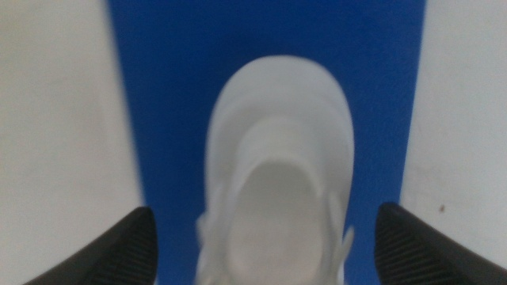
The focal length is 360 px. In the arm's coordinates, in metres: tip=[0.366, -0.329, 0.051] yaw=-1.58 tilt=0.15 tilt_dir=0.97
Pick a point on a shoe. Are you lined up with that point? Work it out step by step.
Shoe: pixel (280, 142)
Spot straight below the gripper: (274, 191)
Gap right in the image ≈ 0.003 m
Gap up in the image ≈ 0.021 m
Image right, in the arm's axes = (cos(yaw), sin(yaw)) = (cos(-1.58), sin(-1.58)) = (-0.009, -1.000)
Image up, in the arm's axes = (-sin(yaw), cos(yaw)) = (1.000, -0.009)
Move = gap right × image right + gap up × image up = 0.003 × (-0.009, -1.000) + 0.021 × (1.000, -0.009) = (0.021, -0.003) m
Goal = tip + move = (0.366, -0.329) + (0.021, -0.003) = (0.387, -0.332) m
Length of the move = √(0.021² + (-0.003)²) = 0.021 m
Lined up (within 0.02 m)? 0.021 ≥ 0.02, so no
